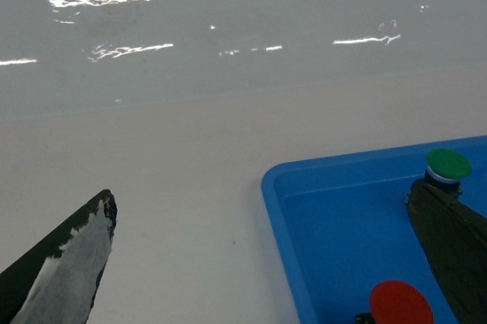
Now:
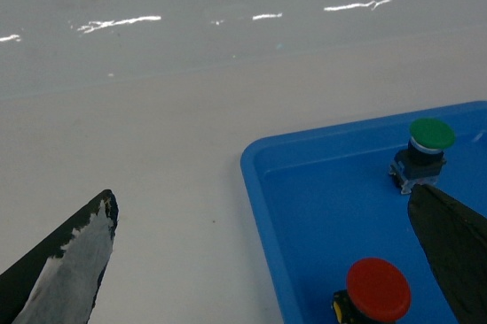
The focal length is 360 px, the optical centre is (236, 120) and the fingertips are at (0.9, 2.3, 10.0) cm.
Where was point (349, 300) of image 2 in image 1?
[372, 321]
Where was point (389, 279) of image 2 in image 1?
[412, 301]
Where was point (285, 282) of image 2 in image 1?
[306, 305]
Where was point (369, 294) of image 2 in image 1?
[393, 314]
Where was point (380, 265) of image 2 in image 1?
[402, 287]
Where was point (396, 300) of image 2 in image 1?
[419, 321]
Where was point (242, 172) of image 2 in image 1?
[263, 195]
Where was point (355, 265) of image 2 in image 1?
[377, 286]
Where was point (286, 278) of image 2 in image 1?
[307, 300]
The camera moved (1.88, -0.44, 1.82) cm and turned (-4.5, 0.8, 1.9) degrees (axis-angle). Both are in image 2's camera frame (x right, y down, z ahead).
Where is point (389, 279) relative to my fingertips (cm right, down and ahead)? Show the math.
Same point in image 1: (412, 301)
Lens distortion: small
Without the rotation = (412, 301) rotated by (4.5, -0.8, -1.9) degrees = (405, 260)
Parallax in y = 260 - 279 = -19 px
Pixels from centre = 260 - 120 = 140 px
Depth = (focal length * move down - pixels from centre * move ahead) / parallax = (360 * (-0.44) - 140 * 1.82) / (-19) = (-158.4 - 254.8) / (-19) = -413.2 / (-19) = 21.7 cm
Right of the camera = (x - centre x) * depth / focal length = (389 - 236) * 21.7 / 360 = 9.2 cm
Down from the camera = (y - centre y) * depth / focal length = (279 - 120) * 21.7 / 360 = 9.6 cm
From the fingertips = (right, down, depth) - fingertips = (9.2, 9.6, 21.7) - (0.9, 2.3, 10.0) = (8.3, 7.3, 11.7) cm
Would closing now pinch that exact spot? no
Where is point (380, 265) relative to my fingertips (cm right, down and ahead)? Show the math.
Same point in image 1: (402, 287)
Lens distortion: small
Without the rotation = (402, 287) rotated by (4.5, -0.8, -1.9) degrees = (396, 248)
Parallax in y = 248 - 265 = -17 px
Pixels from centre = 248 - 120 = 128 px
Depth = (focal length * move down - pixels from centre * move ahead) / parallax = (360 * (-0.44) - 128 * 1.82) / (-17) = (-158.4 - 232.96) / (-17) = -391.36 / (-17) = 23.0 cm
Right of the camera = (x - centre x) * depth / focal length = (380 - 236) * 23.0 / 360 = 9.2 cm
Down from the camera = (y - centre y) * depth / focal length = (265 - 120) * 23.0 / 360 = 9.3 cm
From the fingertips = (right, down, depth) - fingertips = (9.2, 9.3, 23.0) - (0.9, 2.3, 10.0) = (8.3, 7.0, 13.0) cm
Would closing now pinch that exact spot? no
